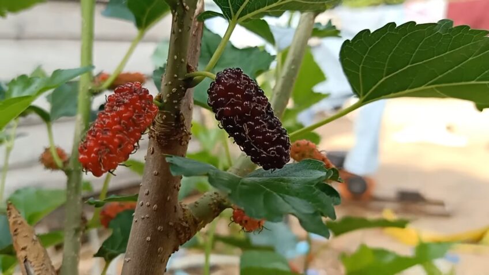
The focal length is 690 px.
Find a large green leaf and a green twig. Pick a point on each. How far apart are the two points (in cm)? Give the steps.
Large green leaf: pixel (274, 190), depth ≈ 16.1 cm
Green twig: pixel (326, 120), depth ≈ 21.2 cm
Offset in the image plane ≈ 2.5 cm
Depth offset = 21.2 − 16.1 = 5.1 cm
Straight-line distance = √(offset in the image plane² + depth offset²) = √(2.5² + 5.1²) = 5.7 cm
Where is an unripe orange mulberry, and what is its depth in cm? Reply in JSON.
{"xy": [246, 221], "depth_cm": 19.4}
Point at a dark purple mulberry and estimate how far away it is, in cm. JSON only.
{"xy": [249, 119], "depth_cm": 16.7}
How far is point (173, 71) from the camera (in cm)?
16.9
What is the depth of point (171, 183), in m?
0.184
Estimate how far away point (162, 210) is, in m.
0.185
